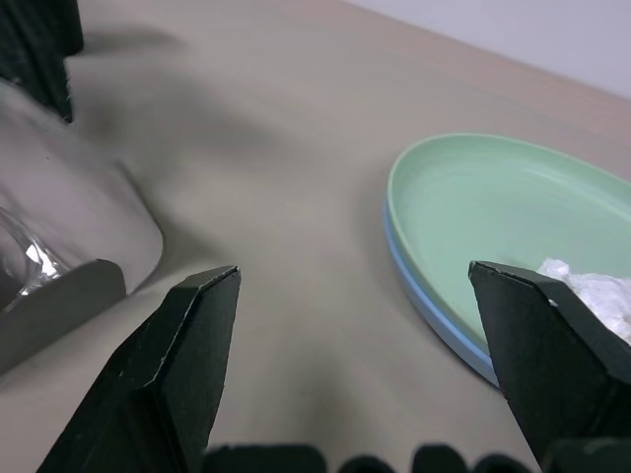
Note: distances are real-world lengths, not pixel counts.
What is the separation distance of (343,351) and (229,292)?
0.272 ft

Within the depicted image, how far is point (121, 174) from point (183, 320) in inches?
7.10

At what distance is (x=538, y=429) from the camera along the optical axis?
73 mm

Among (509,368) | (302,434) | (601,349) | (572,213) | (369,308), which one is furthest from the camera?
(572,213)

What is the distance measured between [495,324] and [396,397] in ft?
0.246

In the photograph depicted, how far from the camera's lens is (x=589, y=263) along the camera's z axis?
0.230m

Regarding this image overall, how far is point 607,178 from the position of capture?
24.8 cm

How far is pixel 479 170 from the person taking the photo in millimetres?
257

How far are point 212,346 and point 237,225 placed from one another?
131mm

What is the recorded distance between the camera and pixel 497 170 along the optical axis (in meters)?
0.261

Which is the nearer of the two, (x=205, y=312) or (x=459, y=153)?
(x=205, y=312)

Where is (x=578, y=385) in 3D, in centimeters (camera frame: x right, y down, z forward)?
(4.5, 2.5, 6.4)

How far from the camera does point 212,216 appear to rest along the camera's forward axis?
0.208 metres

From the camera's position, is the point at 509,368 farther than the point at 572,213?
No

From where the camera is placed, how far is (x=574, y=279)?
20.6 centimetres

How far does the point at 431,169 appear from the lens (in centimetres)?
23.9

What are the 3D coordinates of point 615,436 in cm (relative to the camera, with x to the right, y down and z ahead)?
(4.7, 3.1, 5.9)

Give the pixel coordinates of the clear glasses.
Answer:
[35, 259]
